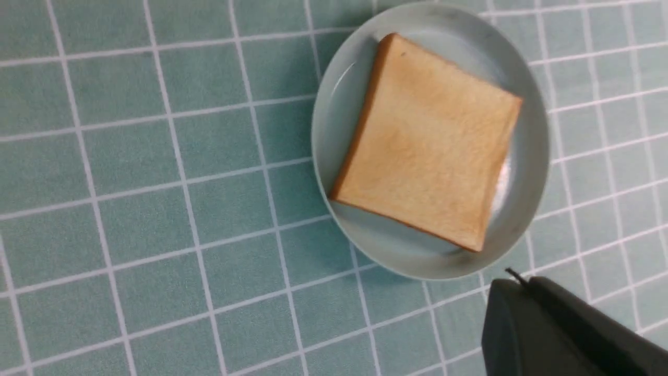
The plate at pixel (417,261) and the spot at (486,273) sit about seven centimetres from each other.
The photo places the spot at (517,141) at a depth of thirty-six centimetres.
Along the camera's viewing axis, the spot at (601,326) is nine centimetres out.
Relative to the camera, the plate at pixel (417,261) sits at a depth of thirty-four centimetres.
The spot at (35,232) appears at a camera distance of twenty-five centimetres.
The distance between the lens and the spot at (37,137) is twenty-five centimetres.
